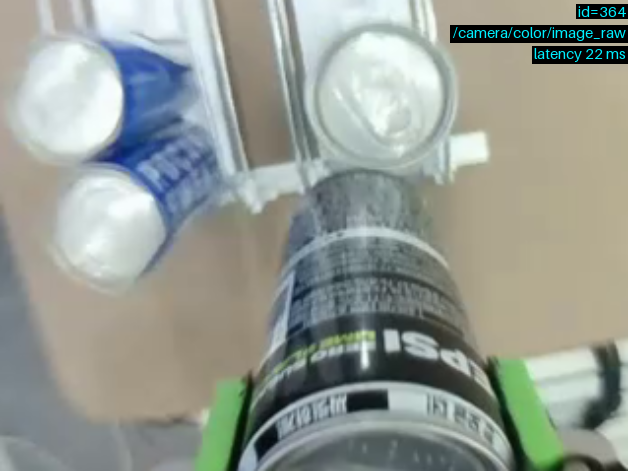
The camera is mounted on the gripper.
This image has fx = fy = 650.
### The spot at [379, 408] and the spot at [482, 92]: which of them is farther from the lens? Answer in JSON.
{"result": "spot at [482, 92]"}

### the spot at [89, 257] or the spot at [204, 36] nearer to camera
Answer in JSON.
{"result": "spot at [89, 257]"}

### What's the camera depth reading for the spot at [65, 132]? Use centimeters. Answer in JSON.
{"result_cm": 24.5}

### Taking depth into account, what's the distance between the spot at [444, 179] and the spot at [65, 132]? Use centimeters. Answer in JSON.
{"result_cm": 21.3}

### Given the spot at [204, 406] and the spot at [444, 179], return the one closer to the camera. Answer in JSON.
{"result": "spot at [444, 179]"}

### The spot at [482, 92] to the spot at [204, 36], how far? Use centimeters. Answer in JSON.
{"result_cm": 16.5}

